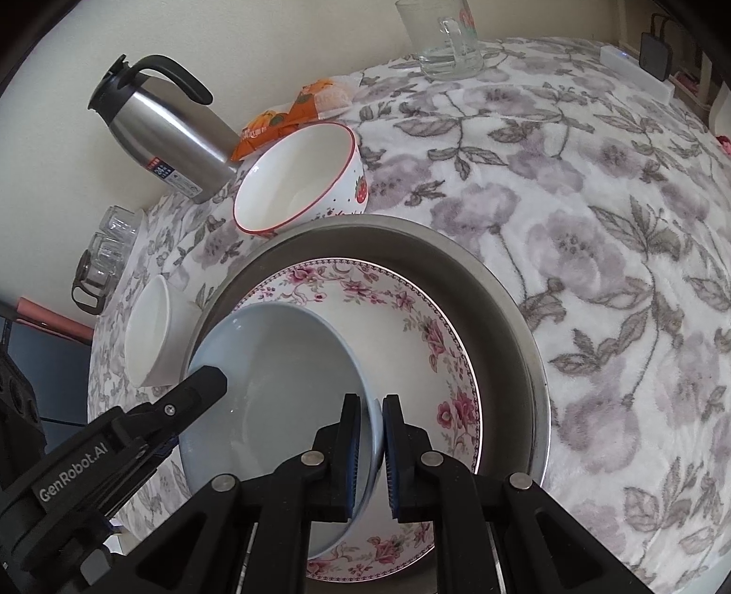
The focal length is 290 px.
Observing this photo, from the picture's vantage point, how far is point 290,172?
0.257m

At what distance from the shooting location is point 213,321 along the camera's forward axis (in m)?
0.189

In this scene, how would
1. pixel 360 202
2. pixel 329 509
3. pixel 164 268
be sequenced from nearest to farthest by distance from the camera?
pixel 329 509 → pixel 360 202 → pixel 164 268

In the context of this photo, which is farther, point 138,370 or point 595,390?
point 138,370

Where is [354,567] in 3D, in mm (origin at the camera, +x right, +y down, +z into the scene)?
(-6, 134, 97)

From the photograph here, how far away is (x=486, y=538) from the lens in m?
0.041

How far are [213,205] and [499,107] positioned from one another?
383 millimetres

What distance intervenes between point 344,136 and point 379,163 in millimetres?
57

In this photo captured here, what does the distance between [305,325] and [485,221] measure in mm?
149

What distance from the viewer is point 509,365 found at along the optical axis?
10.5cm

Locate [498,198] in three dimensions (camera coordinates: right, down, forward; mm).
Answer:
(99, -76, 195)

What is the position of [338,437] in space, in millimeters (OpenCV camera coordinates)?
(-9, 44, 84)

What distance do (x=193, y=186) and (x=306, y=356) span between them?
37.1cm

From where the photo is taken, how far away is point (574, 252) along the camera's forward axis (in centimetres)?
15.9

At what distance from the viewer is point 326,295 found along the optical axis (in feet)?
0.571

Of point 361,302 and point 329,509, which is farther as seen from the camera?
point 361,302

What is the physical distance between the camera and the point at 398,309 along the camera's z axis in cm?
14.8

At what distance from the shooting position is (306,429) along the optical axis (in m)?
0.133

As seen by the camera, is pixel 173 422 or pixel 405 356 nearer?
pixel 173 422

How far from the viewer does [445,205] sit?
21.1cm

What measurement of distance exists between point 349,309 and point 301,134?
0.174 metres

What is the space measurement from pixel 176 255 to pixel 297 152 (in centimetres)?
24.6

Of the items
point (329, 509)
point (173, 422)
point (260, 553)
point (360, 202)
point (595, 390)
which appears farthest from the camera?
point (360, 202)
